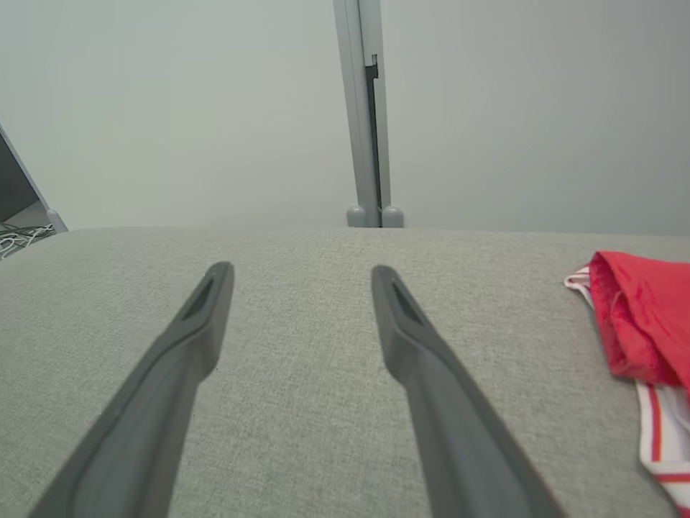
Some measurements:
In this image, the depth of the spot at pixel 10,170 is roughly 180.3 cm.
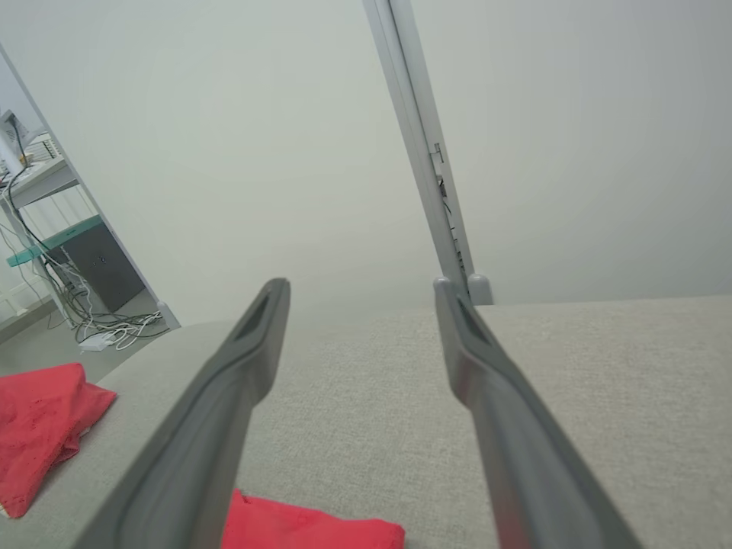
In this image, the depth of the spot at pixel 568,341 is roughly 33.4 cm.
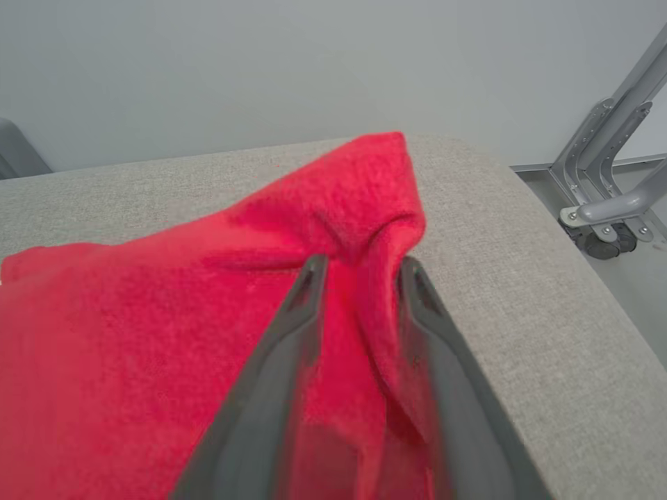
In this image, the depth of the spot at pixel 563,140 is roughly 68.9 cm.
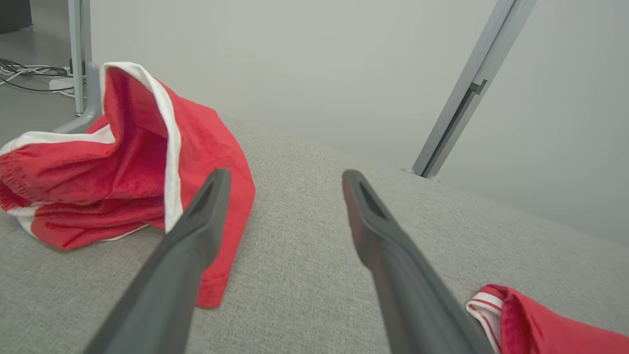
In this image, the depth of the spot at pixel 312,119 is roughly 79.4 cm.
